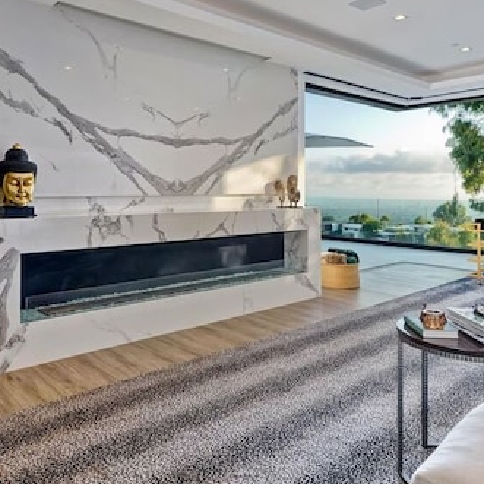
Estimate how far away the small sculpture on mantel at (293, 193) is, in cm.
578.1
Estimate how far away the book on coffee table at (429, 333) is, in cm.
211.9
